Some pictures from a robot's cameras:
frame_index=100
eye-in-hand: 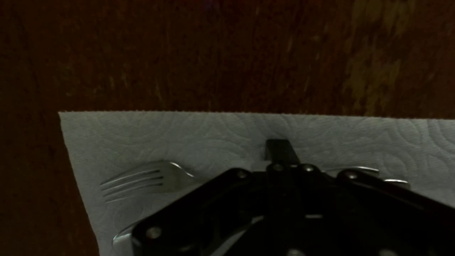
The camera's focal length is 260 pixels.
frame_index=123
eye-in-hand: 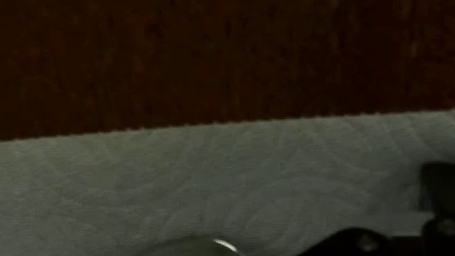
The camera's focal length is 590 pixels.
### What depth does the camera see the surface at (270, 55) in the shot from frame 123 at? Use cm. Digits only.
15.6

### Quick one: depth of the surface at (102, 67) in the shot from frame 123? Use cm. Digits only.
16.7

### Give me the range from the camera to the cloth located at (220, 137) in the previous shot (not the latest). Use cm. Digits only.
16.6

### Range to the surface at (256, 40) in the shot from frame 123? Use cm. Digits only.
15.5

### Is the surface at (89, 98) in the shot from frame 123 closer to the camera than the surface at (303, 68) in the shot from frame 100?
no

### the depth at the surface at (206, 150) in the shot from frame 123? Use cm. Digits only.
17.0

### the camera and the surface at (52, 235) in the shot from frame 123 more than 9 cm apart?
yes

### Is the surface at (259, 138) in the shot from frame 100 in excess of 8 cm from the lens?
yes

